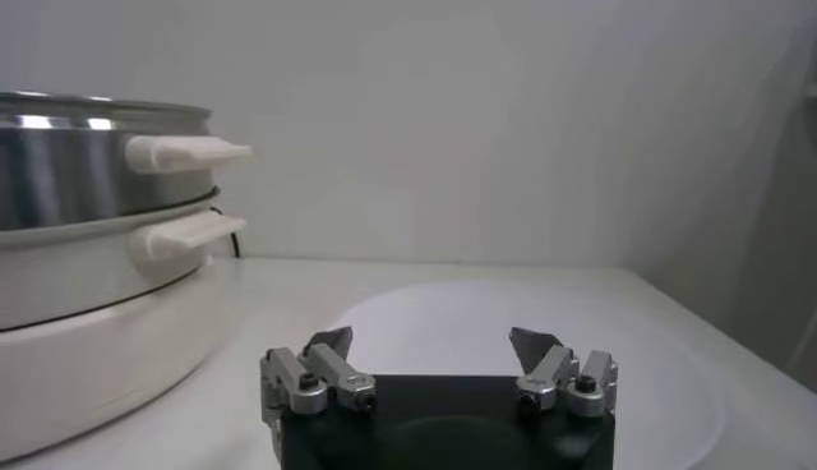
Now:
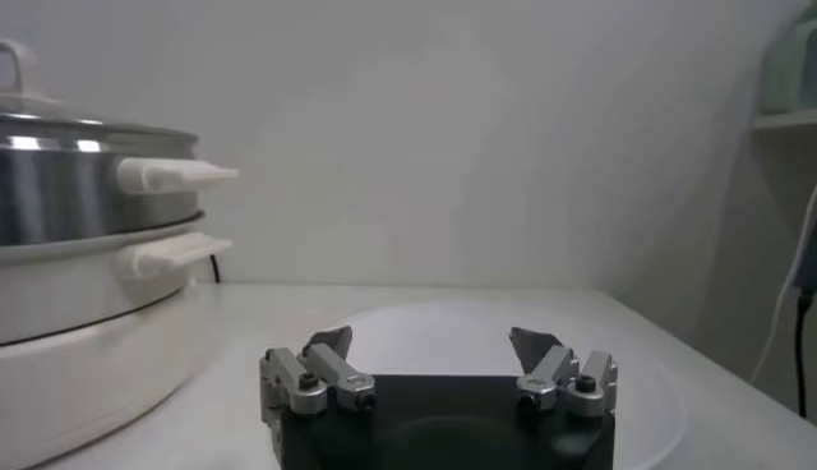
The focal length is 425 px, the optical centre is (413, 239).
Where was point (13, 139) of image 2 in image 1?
[22, 118]
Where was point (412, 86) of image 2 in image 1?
[434, 56]
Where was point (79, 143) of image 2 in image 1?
[90, 121]
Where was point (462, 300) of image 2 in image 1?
[482, 280]
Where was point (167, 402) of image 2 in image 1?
[186, 381]
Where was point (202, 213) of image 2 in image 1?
[217, 190]
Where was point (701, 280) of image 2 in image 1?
[734, 262]
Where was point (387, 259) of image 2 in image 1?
[406, 237]
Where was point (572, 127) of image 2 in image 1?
[602, 99]
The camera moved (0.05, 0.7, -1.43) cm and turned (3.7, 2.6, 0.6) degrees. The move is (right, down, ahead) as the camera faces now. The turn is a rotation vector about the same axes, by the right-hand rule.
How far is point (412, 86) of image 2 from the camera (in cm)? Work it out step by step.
Match in image 1: (434, 56)
Lens distortion: small
Without the rotation = (434, 56) rotated by (-3.7, -2.6, -0.6) degrees = (413, 88)
Shift in y = 88 - 86 = 2 px, too small to triangulate
Estimated depth ≈ 64.3 cm
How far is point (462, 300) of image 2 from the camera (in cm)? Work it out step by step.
Match in image 1: (482, 280)
Lens distortion: small
Without the rotation = (482, 280) rotated by (-3.7, -2.6, -0.6) degrees = (463, 307)
Shift in y = 307 - 300 = 7 px, too small to triangulate
Estimated depth ≈ 64.8 cm
